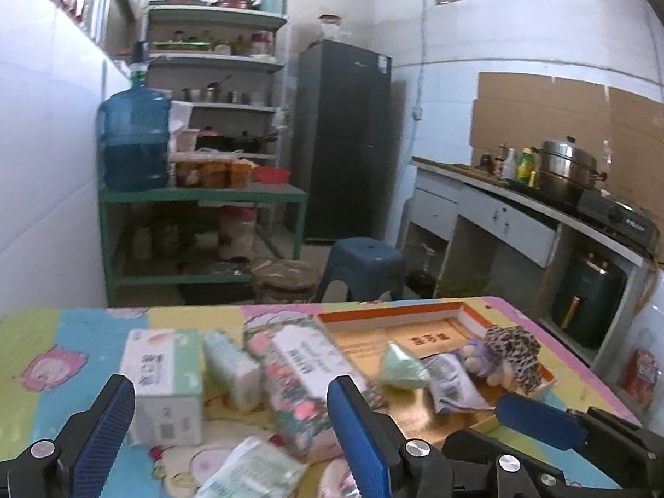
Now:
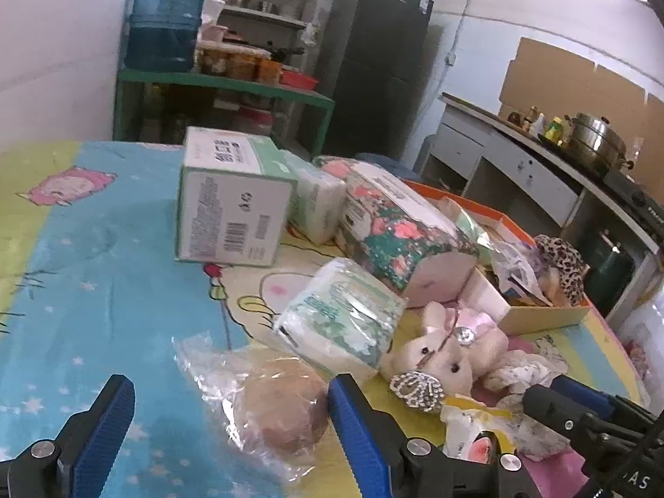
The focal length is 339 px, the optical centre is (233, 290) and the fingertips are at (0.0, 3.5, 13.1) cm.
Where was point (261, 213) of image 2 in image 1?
[181, 417]
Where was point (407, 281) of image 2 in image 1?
[308, 449]
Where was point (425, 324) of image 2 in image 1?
[321, 484]
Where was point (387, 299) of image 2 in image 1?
[285, 471]
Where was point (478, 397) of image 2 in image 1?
out of view
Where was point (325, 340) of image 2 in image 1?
out of view
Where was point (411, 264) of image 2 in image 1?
[307, 439]
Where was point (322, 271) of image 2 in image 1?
[232, 454]
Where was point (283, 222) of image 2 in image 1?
[201, 419]
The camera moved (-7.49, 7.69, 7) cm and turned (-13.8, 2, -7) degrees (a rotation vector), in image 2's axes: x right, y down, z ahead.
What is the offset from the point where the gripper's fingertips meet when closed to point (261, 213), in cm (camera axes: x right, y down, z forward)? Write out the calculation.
Same point in image 1: (181, 417)
Lens distortion: too large to triangulate
Depth by eye ≈ 19.7 cm
Right of the camera = (x − centre x) × depth / focal length = (261 − 233) × 19.7 / 339 = 1.6 cm
Down from the camera = (y − centre y) × depth / focal length = (213 − 290) × 19.7 / 339 = -4.5 cm
Offset = (right, down, depth) − fingertips = (1.6, -4.5, 19.7) − (0.0, 3.5, 13.1) = (1.6, -8.0, 6.6) cm
Would closing now pinch that exact spot? no
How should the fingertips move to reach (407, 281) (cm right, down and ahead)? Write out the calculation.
Same point in image 1: (308, 449)
Lens distortion: too large to triangulate
Depth by eye ≈ 19.7 cm
Right of the camera ≈ 11.2 cm
Down from the camera ≈ -0.6 cm
Offset = (right, down, depth) − fingertips = (11.2, -0.6, 19.7) − (0.0, 3.5, 13.1) = (11.2, -4.1, 6.6) cm
Would closing now pinch that exact spot? no
